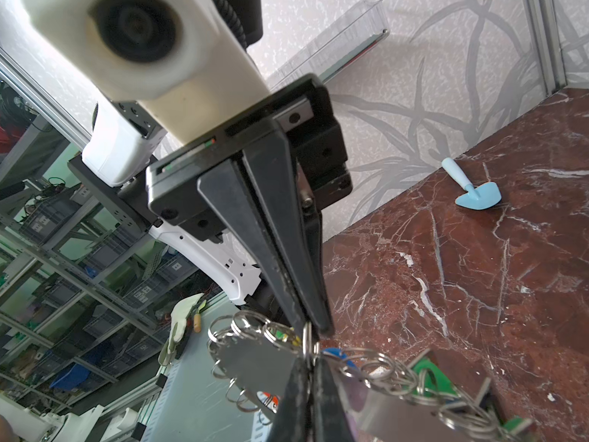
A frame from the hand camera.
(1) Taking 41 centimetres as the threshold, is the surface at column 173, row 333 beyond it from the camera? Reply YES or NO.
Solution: YES
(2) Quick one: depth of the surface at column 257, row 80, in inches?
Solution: ~4.5 inches
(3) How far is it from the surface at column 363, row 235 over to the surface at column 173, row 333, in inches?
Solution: ~25.7 inches
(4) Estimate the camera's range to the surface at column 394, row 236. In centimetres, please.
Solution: ~56.7 centimetres
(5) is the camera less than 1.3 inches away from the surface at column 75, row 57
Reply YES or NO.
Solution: NO
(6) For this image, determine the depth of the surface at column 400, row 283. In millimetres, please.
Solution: ~464 millimetres
